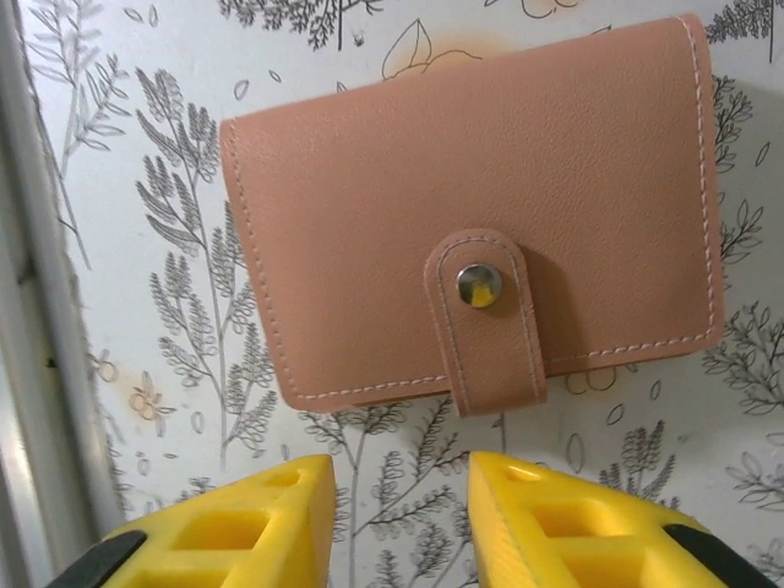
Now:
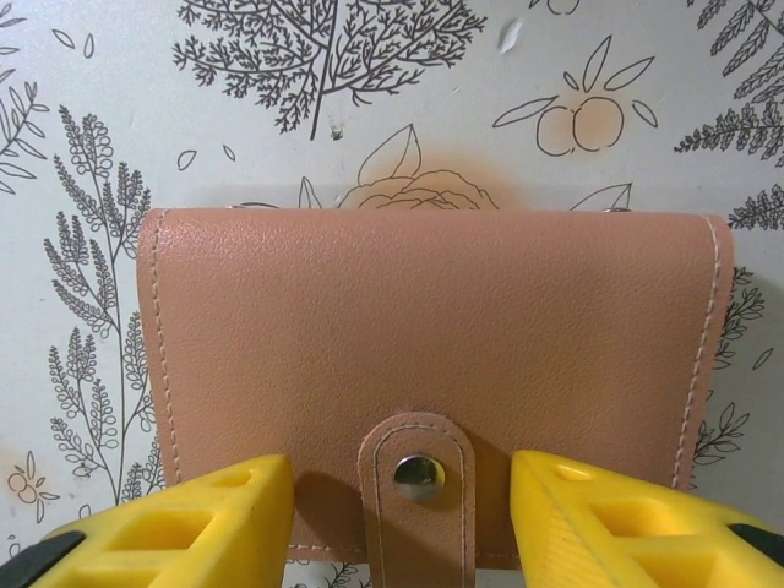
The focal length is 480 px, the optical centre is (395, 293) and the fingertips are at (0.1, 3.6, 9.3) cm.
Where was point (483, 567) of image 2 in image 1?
[552, 374]
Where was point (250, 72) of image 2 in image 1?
[281, 7]
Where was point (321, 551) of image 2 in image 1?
[409, 385]
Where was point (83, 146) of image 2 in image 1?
[158, 97]
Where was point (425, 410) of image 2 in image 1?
[475, 227]
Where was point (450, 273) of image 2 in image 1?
[470, 104]
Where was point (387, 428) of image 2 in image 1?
[445, 246]
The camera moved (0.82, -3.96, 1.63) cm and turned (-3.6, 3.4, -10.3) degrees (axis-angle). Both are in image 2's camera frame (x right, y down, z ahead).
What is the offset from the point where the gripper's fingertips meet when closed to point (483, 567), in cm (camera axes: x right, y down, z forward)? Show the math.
Match in image 1: (552, 374)
Lens distortion: small
Corrected for the turn = (552, 374) rotated by (3.6, -3.4, 10.3) degrees = (506, 366)
Shift in y = 366 - 567 = -201 px
Pixels from centre = 366 - 293 = 73 px
Depth = (focal length * move down - pixels from centre * move ahead) / shift = (480 * (-3.96) - 73 * 1.63) / (-201) = (-1900.8 - 118.99) / (-201) = -2019.79 / (-201) = 10.0 cm
Right of the camera = (x - centre x) * depth / focal length = (483 - 395) * 10.0 / 480 = 1.8 cm
Down from the camera = (y - centre y) * depth / focal length = (567 - 293) * 10.0 / 480 = 5.7 cm
From the fingertips = (right, down, depth) - fingertips = (1.8, 5.7, 10.0) - (0.1, 3.6, 9.3) = (1.7, 2.1, 0.7) cm
Between the fingers? no
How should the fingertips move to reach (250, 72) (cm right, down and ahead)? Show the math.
Match in image 1: (281, 7)
Lens distortion: small
Corrected for the turn = (281, 7) rotated by (3.6, -3.4, 10.3) degrees = (304, -59)
Shift in y = -59 - 72 = -131 px
Pixels from centre = -59 - 293 = -352 px
Depth = (focal length * move down - pixels from centre * move ahead) / shift = (480 * (-3.96) - (-352) * 1.63) / (-131) = (-1900.8 - (-573.76)) / (-131) = -1327.04 / (-131) = 10.1 cm
Right of the camera = (x - centre x) * depth / focal length = (250 - 395) * 10.1 / 480 = -3.1 cm
Down from the camera = (y - centre y) * depth / focal length = (72 - 293) * 10.1 / 480 = -4.7 cm
From the fingertips = (right, down, depth) - fingertips = (-3.1, -4.7, 10.1) - (0.1, 3.6, 9.3) = (-3.2, -8.3, 0.8) cm
Between the fingers? no
